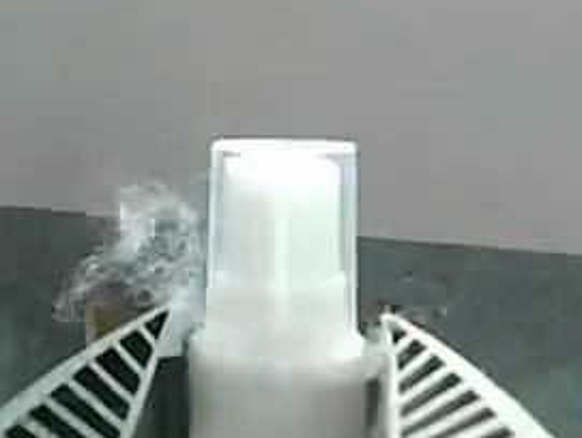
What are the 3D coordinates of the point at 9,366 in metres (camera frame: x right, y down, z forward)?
(-0.131, 0.069, 0.449)

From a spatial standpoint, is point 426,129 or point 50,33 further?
point 426,129

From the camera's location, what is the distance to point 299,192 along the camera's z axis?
0.121m

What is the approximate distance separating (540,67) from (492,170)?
73 mm

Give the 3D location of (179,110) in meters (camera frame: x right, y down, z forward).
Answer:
(-0.062, -0.061, 0.536)

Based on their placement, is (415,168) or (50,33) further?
(415,168)

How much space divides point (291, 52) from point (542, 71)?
0.151 metres

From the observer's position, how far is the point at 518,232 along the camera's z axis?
644mm

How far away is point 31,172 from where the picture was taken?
53.9cm

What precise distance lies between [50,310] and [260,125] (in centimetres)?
16.1

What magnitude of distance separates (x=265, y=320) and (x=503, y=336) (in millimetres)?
461

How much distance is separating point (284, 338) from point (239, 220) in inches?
0.63

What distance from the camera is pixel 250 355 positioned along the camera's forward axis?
0.406 ft

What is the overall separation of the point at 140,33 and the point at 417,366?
40.9 cm

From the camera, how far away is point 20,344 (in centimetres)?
46.1

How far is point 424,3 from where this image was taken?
526mm

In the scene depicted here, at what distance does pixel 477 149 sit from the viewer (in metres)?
0.596

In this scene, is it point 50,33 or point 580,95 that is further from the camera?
point 580,95

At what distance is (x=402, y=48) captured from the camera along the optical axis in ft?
1.776

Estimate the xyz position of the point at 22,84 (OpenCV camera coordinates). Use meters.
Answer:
(-0.142, -0.071, 0.505)

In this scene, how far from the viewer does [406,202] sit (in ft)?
2.002
